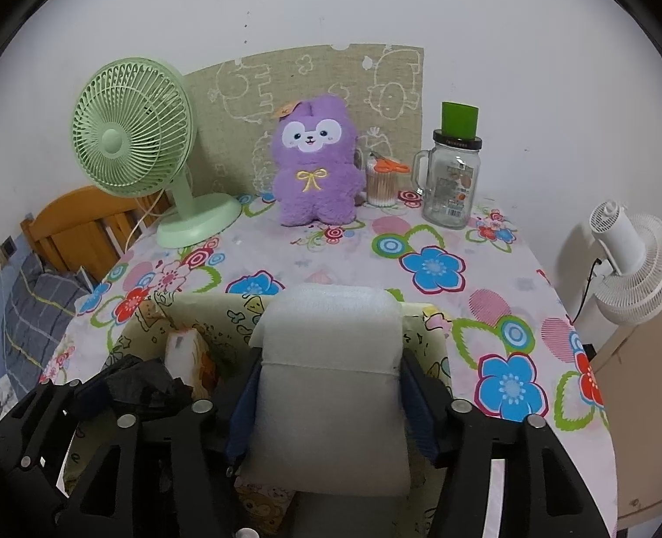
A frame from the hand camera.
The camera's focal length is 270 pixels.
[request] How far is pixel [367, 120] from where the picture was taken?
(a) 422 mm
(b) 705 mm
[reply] a
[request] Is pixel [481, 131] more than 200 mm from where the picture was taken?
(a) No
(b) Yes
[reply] b
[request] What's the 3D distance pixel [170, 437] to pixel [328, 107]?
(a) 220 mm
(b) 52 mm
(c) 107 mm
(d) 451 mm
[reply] d
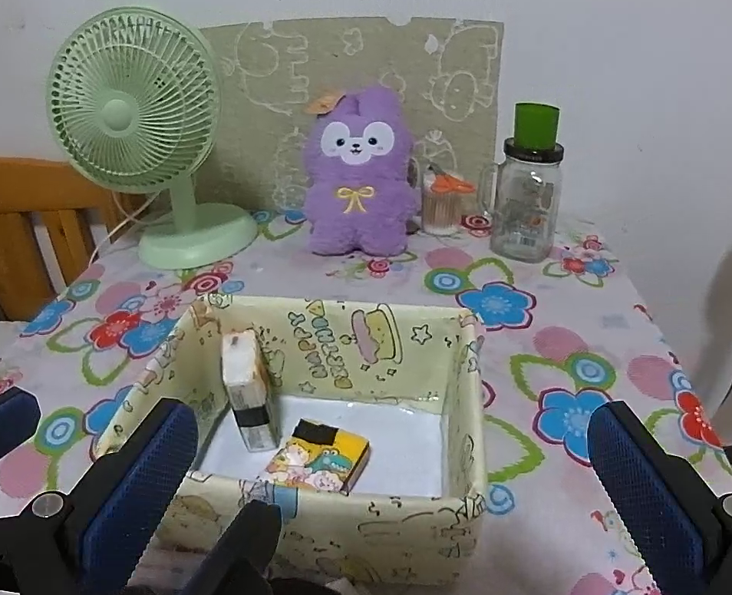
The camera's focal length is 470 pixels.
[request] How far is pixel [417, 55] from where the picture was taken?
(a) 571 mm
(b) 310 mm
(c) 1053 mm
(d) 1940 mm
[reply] a
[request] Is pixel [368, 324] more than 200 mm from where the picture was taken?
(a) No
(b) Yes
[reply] b
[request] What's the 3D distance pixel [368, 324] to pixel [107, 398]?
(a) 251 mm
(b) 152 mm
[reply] a
